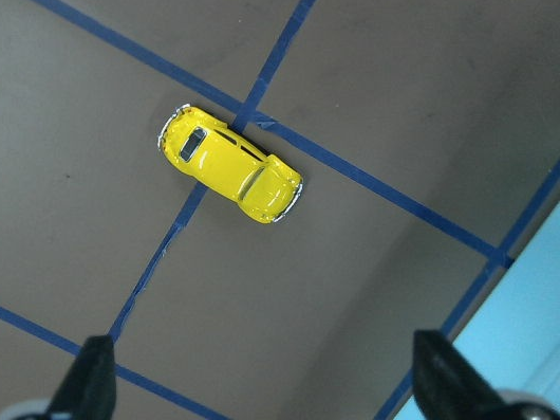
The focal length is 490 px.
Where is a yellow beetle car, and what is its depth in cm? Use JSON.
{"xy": [197, 142], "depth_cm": 34.7}
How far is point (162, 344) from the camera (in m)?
0.410
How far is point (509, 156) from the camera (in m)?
0.384
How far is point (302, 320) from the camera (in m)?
0.409
